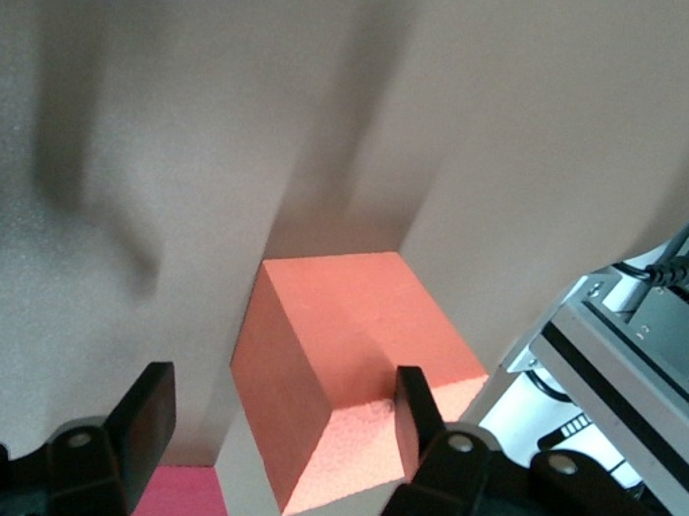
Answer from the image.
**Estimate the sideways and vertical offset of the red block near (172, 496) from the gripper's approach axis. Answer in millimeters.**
Left by 54 mm; down by 72 mm.

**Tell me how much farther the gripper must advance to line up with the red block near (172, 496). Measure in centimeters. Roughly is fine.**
6 cm.

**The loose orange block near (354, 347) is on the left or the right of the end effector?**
Right.

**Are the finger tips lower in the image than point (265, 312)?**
Yes.

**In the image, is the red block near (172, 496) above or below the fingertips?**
Below.

